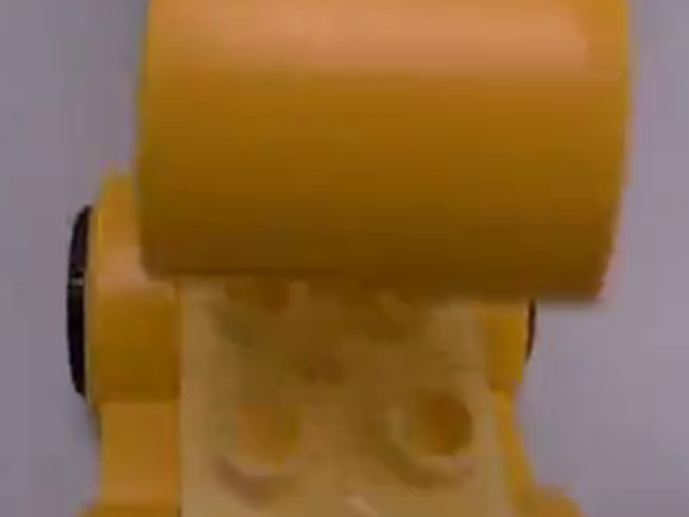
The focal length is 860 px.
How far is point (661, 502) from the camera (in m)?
0.123
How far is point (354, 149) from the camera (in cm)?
5.6
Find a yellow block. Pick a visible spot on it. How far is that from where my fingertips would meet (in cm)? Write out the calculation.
Where the fingertips would meet: at (316, 465), depth ~ 9.5 cm
Yellow block: at (387, 55), depth ~ 5.5 cm
Ahead = object depth - fingertip depth = 5.5 - 9.5 = -4.0 cm
Right of the fingertips ~ 0.4 cm
Down from the fingertips ~ -4.1 cm
Straight-line distance = sqrt(ahead**2 + right**2 + down**2) = sqrt((-4.0)**2 + 0.4**2 + (-4.1)**2) = 5.7 cm
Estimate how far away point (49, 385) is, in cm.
12.7
